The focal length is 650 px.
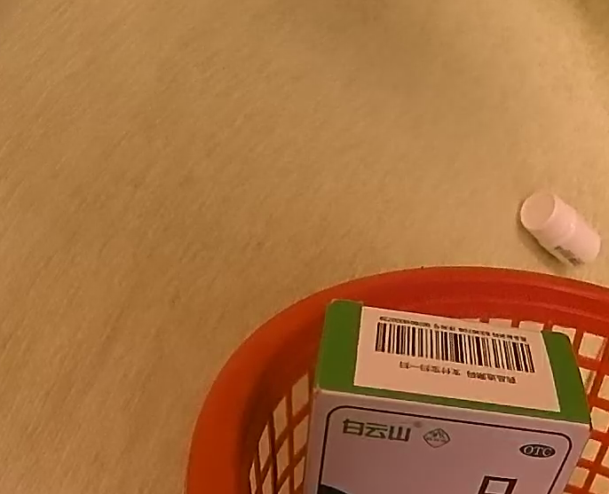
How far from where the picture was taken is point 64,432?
0.217 meters

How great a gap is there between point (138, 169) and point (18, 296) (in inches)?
2.60

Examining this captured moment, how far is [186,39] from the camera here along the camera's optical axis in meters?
0.267

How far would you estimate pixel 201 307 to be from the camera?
0.822ft

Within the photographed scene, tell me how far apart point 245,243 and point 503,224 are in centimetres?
15.7

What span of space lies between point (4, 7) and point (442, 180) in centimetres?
21.6

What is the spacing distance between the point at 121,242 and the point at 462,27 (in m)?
0.240

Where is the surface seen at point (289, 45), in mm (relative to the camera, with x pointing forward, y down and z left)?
(293, -92, 5)

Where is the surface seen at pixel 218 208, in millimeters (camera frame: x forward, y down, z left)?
(262, -15, 33)

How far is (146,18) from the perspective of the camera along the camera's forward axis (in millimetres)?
259

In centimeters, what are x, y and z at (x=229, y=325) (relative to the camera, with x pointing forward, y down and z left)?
(25.4, 3.0, 2.9)

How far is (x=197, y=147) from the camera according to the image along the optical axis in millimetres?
261

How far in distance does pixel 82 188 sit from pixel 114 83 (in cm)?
4.5

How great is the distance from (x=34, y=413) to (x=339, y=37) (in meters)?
0.217

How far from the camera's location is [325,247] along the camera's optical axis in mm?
285

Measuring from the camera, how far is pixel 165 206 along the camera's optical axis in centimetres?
25.0

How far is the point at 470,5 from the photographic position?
0.375 meters

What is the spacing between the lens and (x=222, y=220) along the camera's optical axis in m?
0.261
